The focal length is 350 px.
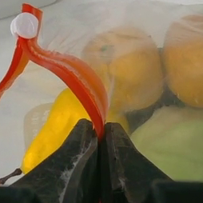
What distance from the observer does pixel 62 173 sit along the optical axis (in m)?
0.09

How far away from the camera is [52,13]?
496mm

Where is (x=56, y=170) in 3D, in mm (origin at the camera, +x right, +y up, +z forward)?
(-12, -18, 90)

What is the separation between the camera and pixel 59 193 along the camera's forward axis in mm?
73

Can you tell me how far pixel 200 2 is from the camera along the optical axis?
1.224 feet

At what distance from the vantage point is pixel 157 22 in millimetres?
383

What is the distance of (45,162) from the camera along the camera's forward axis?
9.6cm

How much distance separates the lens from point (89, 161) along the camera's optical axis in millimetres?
104

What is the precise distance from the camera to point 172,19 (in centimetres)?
37.6

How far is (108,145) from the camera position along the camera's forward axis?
114 mm
